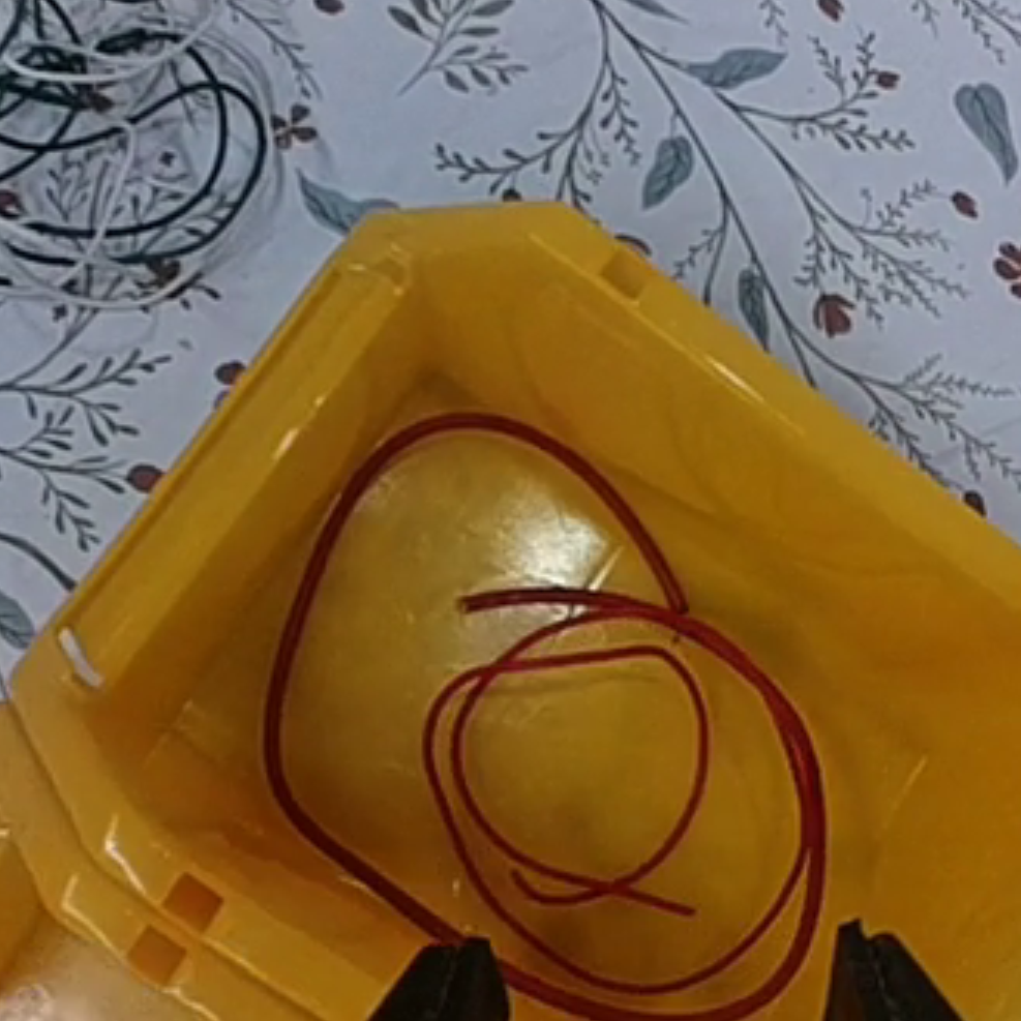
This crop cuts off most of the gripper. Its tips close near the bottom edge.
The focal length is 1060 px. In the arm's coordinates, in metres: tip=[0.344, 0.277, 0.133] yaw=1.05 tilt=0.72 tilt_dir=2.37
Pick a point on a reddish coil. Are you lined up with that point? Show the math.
Reddish coil: at (547, 882)
Going straight down, the gripper lands at: (528, 840)
Offset right in the image ≈ 0.004 m
Offset up in the image ≈ -0.009 m
Image right, in the arm's axes = (cos(yaw), sin(yaw)) = (cos(1.05), sin(1.05)) = (0.498, 0.867)
Image up, in the arm's axes = (-sin(yaw), cos(yaw)) = (-0.867, 0.498)
Move = offset right × image right + offset up × image up = 0.004 × (0.498, 0.867) + (-0.009) × (-0.867, 0.498) = (0.010, -0.001) m
Target = tip + move = (0.344, 0.277) + (0.010, -0.001) = (0.354, 0.276) m
Distance to move = √(0.010² + (-0.001)²) = 0.010 m
Lined up (within 0.02 m)? 0.010 < 0.02, so yes
